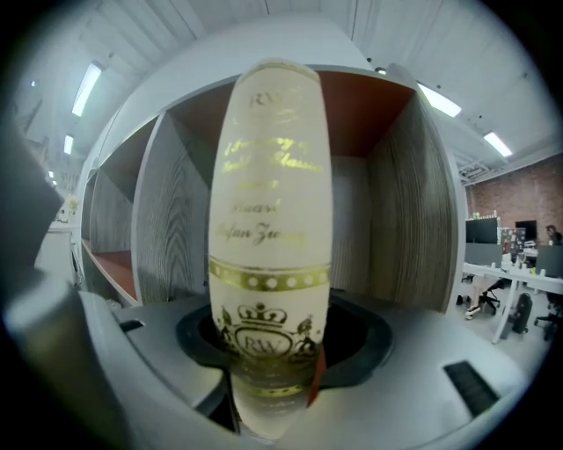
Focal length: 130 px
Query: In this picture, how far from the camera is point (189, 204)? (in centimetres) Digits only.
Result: 15.3
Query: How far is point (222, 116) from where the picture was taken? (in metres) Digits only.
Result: 0.121
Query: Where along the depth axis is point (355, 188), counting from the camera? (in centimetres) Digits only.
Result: 17.7
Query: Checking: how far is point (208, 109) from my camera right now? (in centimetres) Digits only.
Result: 10.9
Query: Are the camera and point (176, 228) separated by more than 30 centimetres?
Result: no
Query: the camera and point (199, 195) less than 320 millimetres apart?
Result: yes
